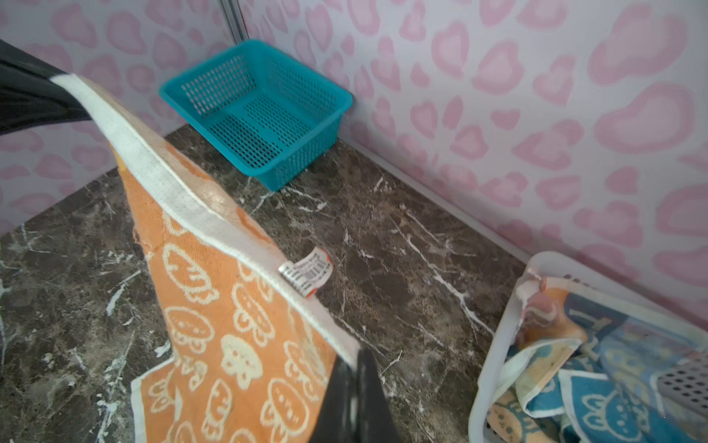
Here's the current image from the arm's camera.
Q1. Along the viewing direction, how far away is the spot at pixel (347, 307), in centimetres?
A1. around 41.0 centimetres

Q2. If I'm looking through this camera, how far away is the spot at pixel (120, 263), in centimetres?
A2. around 45.2 centimetres

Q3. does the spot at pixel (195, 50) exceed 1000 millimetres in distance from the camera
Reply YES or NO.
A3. NO

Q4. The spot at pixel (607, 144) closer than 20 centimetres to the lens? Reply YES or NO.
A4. NO

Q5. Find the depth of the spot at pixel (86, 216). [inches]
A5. around 19.7 inches

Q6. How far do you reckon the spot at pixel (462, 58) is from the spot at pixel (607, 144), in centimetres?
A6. around 20.2 centimetres

